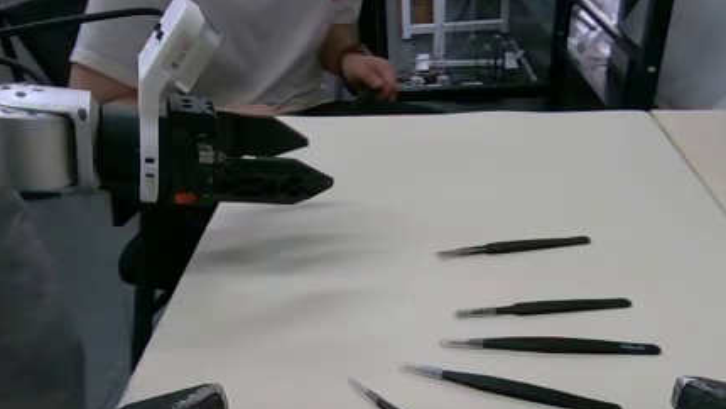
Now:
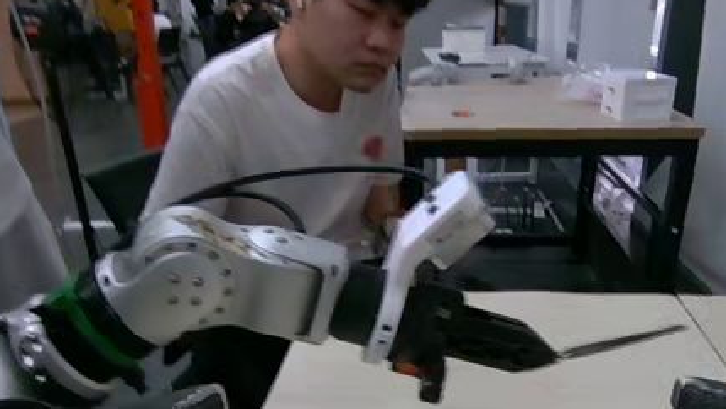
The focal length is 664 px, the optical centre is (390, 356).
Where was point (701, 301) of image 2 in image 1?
[674, 115]
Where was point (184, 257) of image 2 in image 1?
moved
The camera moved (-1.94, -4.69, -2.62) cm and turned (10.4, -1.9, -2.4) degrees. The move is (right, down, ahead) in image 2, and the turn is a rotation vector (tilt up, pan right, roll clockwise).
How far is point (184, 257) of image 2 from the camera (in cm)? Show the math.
In image 1: it moved, so can't triangulate
Depth by eye ≈ 34.3 cm
